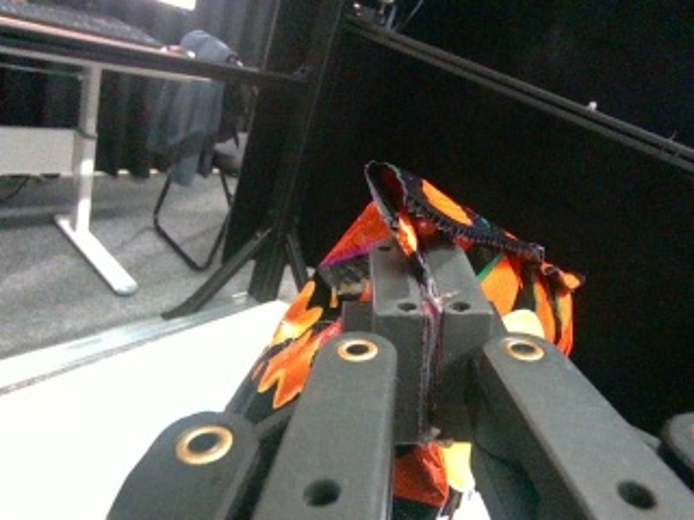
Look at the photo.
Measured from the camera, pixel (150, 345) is 0.5 meters away.
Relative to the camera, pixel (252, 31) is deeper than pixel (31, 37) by 1.3 meters.
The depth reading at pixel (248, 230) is 1.6 meters.
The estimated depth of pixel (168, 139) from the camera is 1.6 meters.
